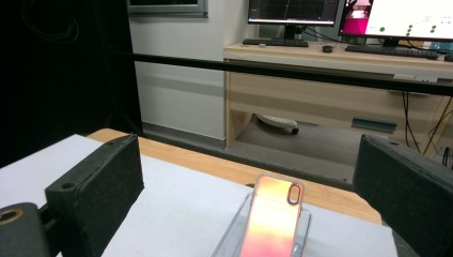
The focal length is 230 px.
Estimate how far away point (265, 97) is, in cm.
152.4
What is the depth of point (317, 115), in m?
1.427
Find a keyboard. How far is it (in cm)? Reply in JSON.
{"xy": [389, 50], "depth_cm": 131.7}
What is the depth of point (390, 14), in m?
1.349
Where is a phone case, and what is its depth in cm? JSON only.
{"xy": [276, 209], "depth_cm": 34.7}
